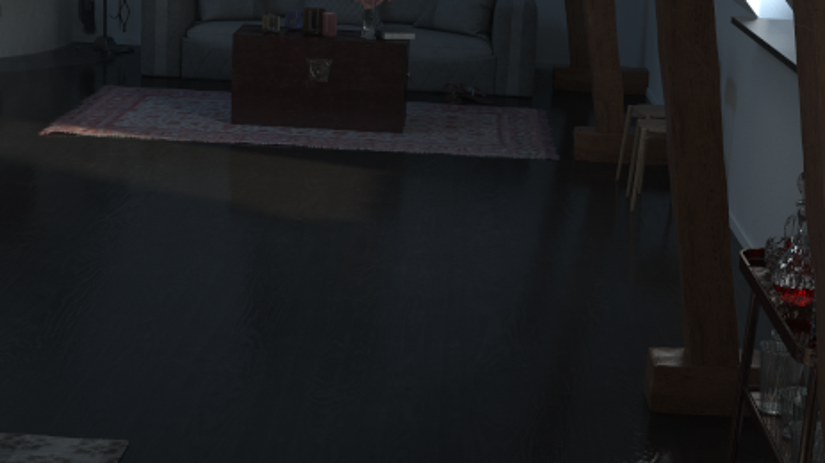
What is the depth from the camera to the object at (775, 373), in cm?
359.9
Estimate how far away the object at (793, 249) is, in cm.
335.5
